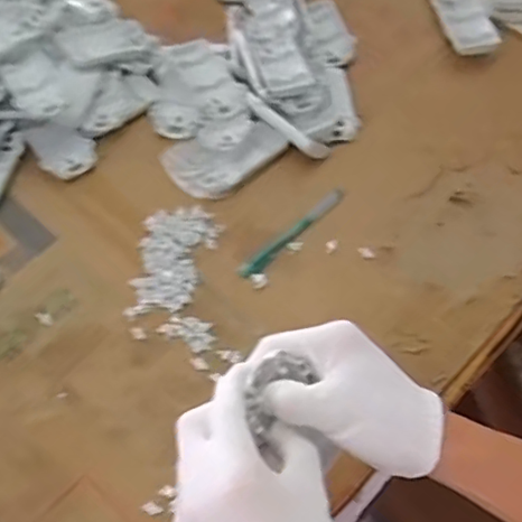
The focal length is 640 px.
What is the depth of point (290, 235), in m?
0.600
